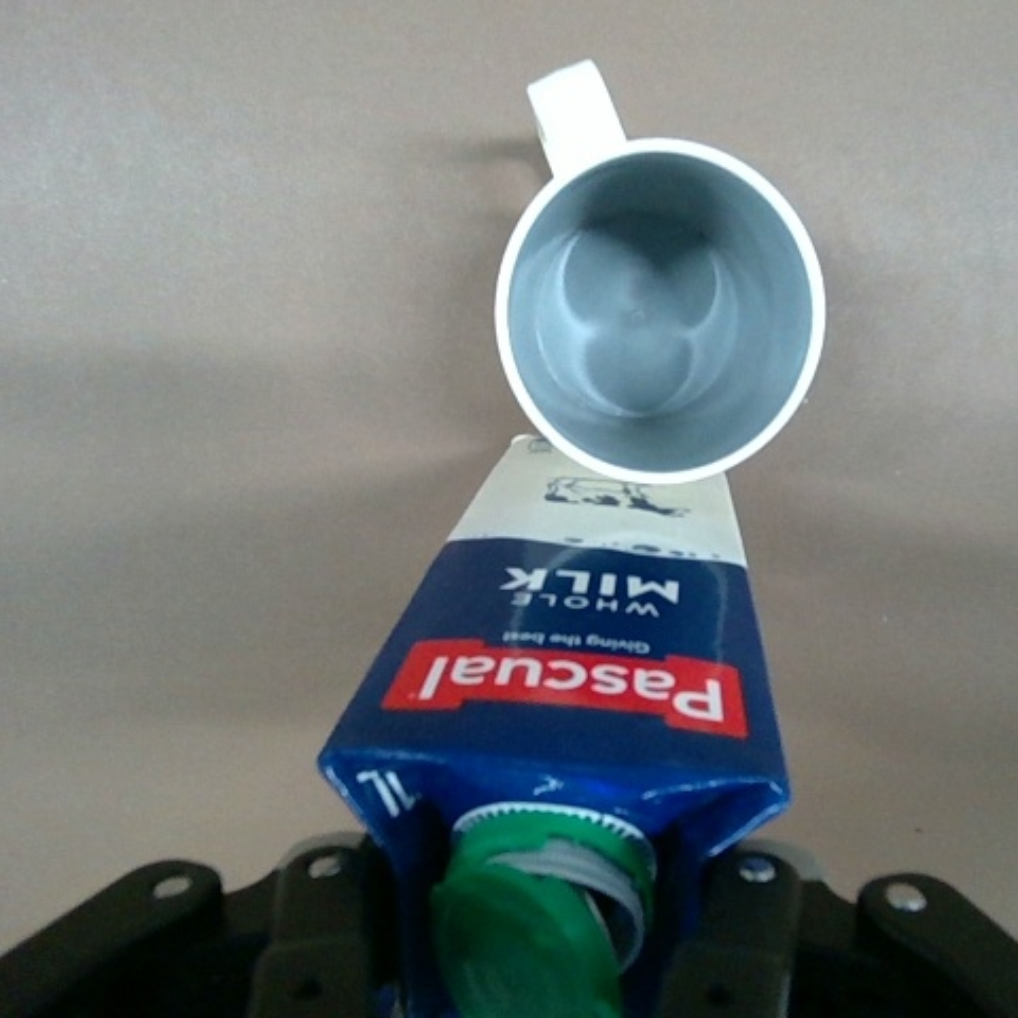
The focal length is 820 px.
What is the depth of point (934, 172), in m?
0.283
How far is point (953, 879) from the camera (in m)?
0.351
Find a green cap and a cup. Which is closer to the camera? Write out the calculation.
Green cap: pixel (522, 942), depth ≈ 10.9 cm
Cup: pixel (660, 306), depth ≈ 29.2 cm
Compare the depths: 10.9 < 29.2
Closer to the camera: green cap
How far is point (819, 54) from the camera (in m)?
0.274
